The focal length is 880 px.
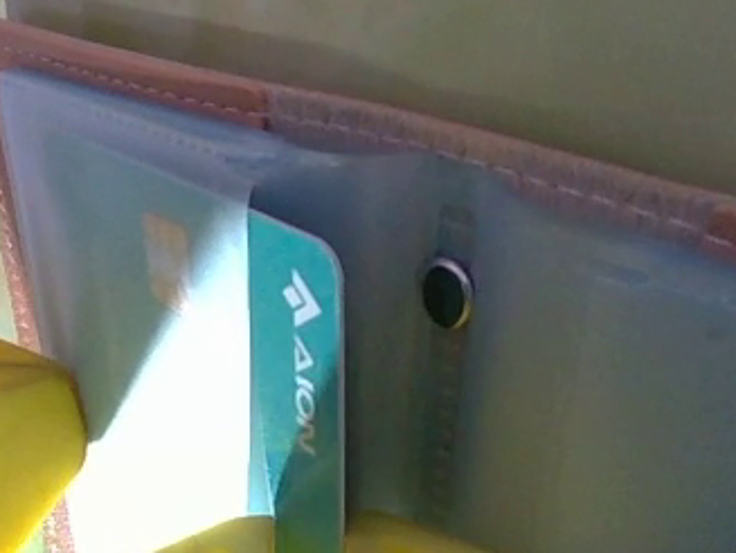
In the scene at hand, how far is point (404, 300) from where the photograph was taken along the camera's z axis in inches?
3.25

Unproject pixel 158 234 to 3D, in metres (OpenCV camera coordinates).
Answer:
(-0.024, -0.005, 0.099)

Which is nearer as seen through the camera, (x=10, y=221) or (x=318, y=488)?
(x=318, y=488)

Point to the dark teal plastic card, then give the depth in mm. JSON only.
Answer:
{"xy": [302, 372], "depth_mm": 83}

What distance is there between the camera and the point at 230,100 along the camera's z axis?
92 millimetres

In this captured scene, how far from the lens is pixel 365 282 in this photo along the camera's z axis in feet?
0.268

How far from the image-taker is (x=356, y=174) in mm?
78

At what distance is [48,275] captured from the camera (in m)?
0.122

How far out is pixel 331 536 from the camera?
0.287 ft

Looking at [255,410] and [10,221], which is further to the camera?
[10,221]

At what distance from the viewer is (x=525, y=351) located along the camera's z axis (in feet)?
0.252

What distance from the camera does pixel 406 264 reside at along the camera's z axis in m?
0.081

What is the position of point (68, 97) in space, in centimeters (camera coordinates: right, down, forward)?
(-3.7, -2.2, 10.5)

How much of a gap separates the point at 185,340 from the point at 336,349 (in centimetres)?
3.1

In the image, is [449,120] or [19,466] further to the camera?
[19,466]

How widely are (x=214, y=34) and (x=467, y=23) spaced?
1.27 inches

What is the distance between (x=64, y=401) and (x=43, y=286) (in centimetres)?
1.7
